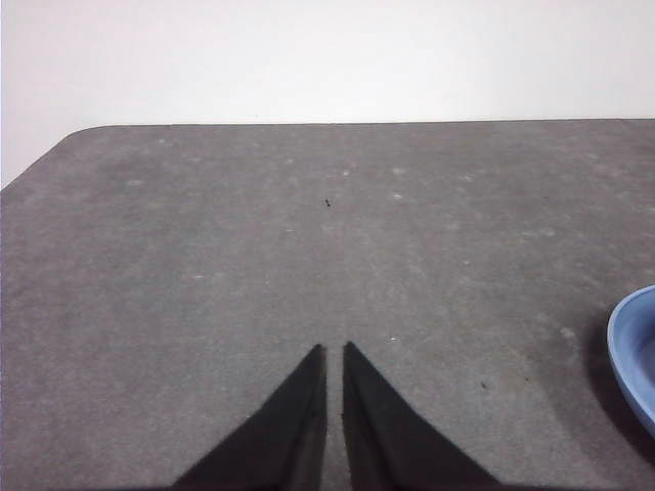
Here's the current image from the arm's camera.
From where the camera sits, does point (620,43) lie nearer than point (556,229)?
No
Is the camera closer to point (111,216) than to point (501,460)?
No
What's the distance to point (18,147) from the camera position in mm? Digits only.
679
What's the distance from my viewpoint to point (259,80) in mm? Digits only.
674
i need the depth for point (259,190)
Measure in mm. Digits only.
506
